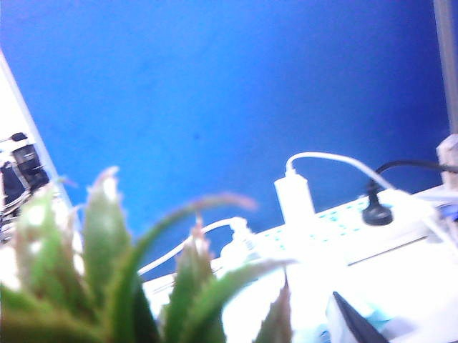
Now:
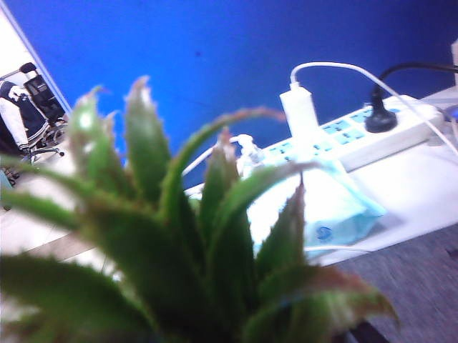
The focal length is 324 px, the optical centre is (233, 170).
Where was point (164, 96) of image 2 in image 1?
[159, 174]
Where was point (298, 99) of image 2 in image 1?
[293, 186]
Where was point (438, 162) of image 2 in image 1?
[439, 262]
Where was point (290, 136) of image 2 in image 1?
[283, 223]
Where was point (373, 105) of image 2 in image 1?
[368, 198]
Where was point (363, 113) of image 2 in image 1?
[359, 205]
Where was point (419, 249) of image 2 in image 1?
out of view
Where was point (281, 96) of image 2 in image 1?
[276, 182]
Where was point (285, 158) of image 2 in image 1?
[280, 246]
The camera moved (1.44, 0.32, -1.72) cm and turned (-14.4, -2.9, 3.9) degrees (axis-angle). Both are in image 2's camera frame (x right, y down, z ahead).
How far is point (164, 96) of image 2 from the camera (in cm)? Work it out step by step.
Match in image 1: (159, 174)
Lens distortion: small
Without the rotation = (159, 174) rotated by (14.4, 2.9, -3.9) degrees = (172, 96)
Disparity in x = 172 - 164 = 8 px, too small to triangulate
Depth ≈ 48.6 cm
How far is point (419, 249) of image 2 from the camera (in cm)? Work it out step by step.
Match in image 1: out of view, so can't triangulate
Depth ≈ 27.5 cm
